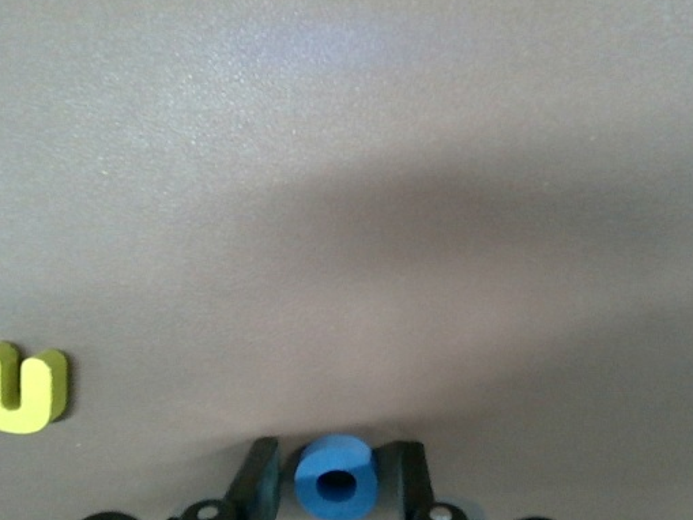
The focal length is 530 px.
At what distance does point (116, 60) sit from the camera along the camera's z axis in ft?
0.46

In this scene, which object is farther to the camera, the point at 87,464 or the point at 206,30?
the point at 87,464

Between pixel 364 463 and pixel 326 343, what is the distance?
0.116ft

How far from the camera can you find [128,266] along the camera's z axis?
0.488 ft

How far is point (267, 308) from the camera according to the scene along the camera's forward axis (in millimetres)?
148

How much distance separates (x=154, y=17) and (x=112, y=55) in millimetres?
15

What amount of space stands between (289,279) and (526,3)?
9.2 cm

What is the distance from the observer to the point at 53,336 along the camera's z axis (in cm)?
15.4

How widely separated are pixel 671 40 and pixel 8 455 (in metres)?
0.22

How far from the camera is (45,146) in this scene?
14.4 centimetres

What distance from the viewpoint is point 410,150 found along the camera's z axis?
0.449 ft

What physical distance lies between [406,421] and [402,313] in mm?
32

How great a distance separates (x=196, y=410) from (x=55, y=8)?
11.3cm

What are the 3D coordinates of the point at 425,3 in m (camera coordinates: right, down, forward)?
(0.019, -0.063, 0.130)

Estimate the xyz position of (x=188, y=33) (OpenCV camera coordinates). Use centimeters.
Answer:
(-4.0, -5.7, 13.6)

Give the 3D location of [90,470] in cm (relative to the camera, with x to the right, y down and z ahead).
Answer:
(-7.8, 6.4, 16.1)

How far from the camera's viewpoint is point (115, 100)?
14.1 cm

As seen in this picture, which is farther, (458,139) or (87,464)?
(87,464)

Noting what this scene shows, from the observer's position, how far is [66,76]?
0.14 m

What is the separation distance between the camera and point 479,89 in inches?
5.22
